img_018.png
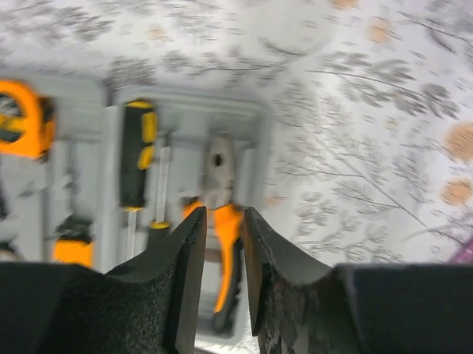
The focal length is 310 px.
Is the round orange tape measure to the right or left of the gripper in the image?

left

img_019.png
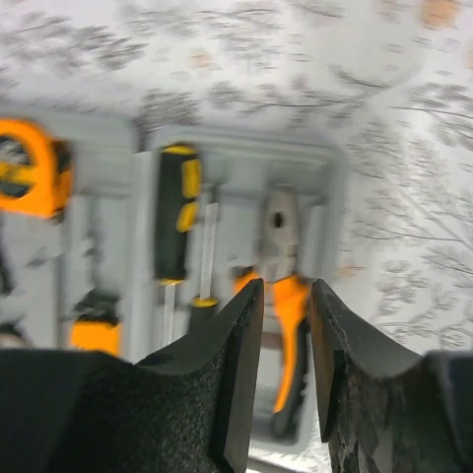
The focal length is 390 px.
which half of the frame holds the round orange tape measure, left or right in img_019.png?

left

